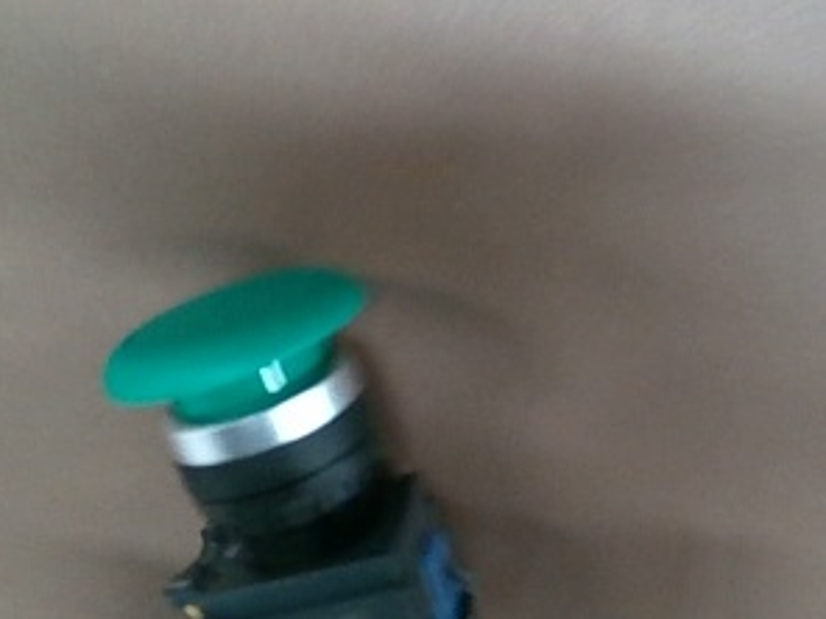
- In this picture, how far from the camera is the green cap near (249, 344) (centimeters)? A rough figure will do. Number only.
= 15
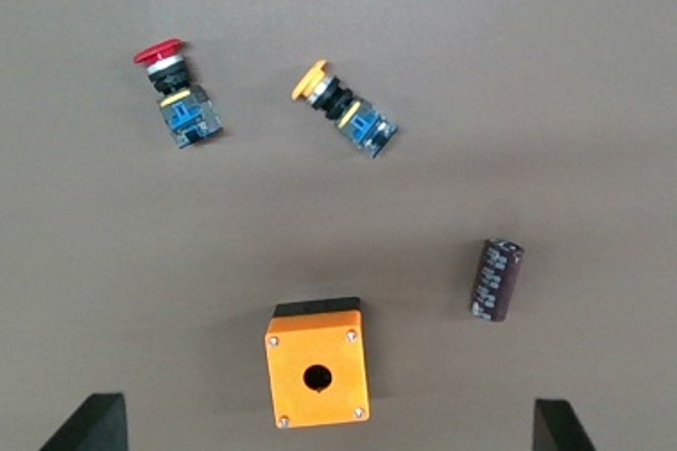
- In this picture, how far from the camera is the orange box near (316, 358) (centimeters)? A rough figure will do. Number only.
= 52
